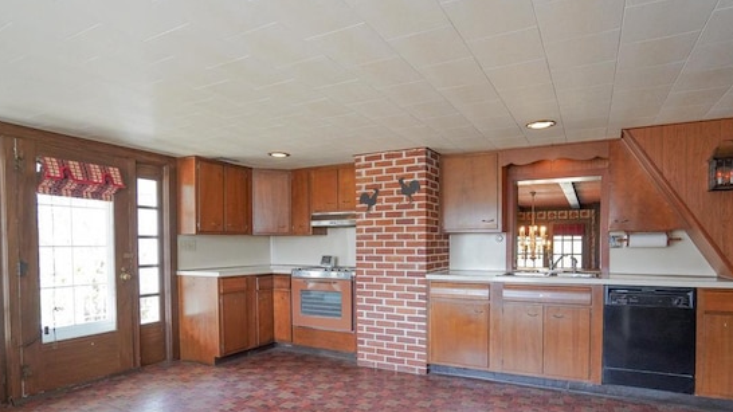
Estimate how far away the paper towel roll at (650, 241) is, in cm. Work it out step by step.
Endpoints: (627, 240), (669, 240)
True span ≈ 38.1 cm
Span in pixels = 669 - 627 = 42 px
Focal length ≈ 410 px
Depth = focal length * true span / span in pixels = 410 * 38.1 / 42 = 371.9 cm
